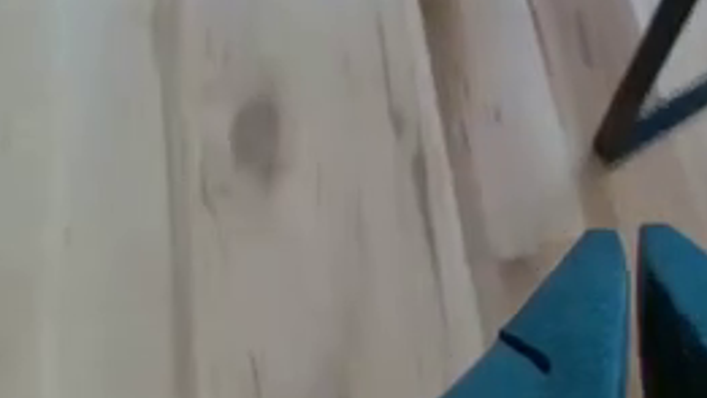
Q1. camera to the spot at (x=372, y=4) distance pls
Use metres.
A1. 0.350 metres

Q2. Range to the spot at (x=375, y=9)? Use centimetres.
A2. 34.8 centimetres

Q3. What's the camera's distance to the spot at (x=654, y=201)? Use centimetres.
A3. 31.2 centimetres

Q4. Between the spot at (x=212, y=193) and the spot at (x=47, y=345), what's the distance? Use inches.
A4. 2.6 inches

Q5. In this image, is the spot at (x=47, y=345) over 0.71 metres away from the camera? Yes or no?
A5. no

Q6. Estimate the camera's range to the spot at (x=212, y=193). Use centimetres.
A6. 31.5 centimetres

